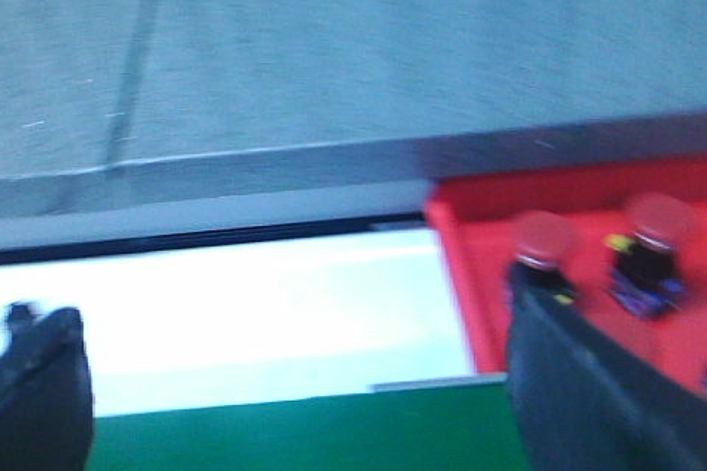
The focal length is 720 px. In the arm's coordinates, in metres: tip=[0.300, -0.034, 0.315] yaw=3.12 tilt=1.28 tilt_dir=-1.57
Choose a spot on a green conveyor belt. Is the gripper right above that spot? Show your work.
Green conveyor belt: pixel (295, 452)
Where the gripper would land: below the picture
Gap right in the picture: about -0.027 m
Gap up in the picture: about 0.113 m
Picture right, in the arm's axes = (cos(yaw), sin(yaw)) = (cos(3.12), sin(3.12)) = (-1.000, 0.022)
Picture up, in the arm's axes = (-sin(yaw), cos(yaw)) = (-0.022, -1.000)
Move = gap right * picture right + gap up * picture up = -0.027 * (-1.000, 0.022) + 0.113 * (-0.022, -1.000) = (0.025, -0.114) m
New position = tip + move = (0.300, -0.034) + (0.025, -0.114) = (0.325, -0.148) m
Length of the move = sqrt(0.025^2 + (-0.114)^2) = 0.117 m
Lined up (within 0.02 m)? 0.117 >= 0.02, so no
